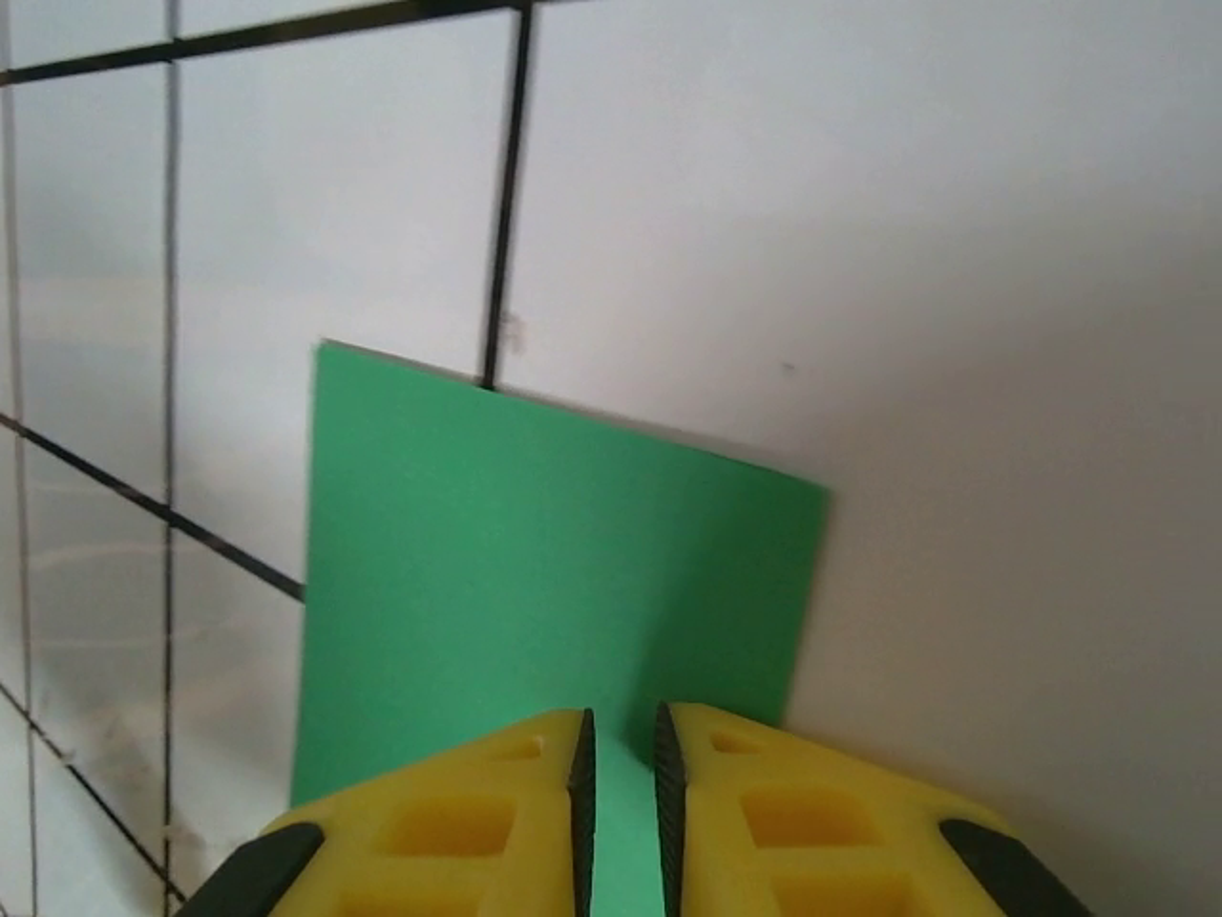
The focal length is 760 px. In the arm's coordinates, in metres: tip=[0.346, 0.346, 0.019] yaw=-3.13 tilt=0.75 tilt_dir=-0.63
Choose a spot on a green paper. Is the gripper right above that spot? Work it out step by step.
Green paper: at (524, 558)
Going straight down, the gripper lands at: (651, 731)
Offset right in the image ≈ -0.021 m
Offset up in the image ≈ 0.021 m
Image right, in the arm's axes = (cos(yaw), sin(yaw)) = (cos(-3.13), sin(-3.13)) = (-1.000, -0.012)
Image up, in the arm's axes = (-sin(yaw), cos(yaw)) = (0.012, -1.000)
Move = offset right × image right + offset up × image up = -0.021 × (-1.000, -0.012) + 0.021 × (0.012, -1.000) = (0.021, -0.021) m
New position = tip + move = (0.346, 0.346) + (0.021, -0.021) = (0.367, 0.325) m
Length of the move = √(0.021² + (-0.021)²) = 0.030 m
Lined up (within 0.02 m)? 0.030 ≥ 0.02, so no
